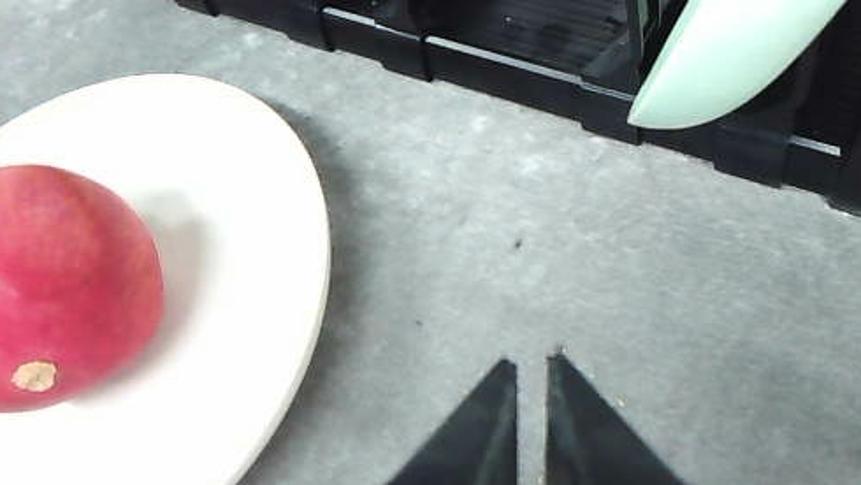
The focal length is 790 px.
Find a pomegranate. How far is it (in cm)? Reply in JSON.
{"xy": [60, 280], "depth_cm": 23.4}
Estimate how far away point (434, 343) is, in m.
0.266
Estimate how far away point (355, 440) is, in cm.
25.5
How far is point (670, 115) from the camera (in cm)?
20.3
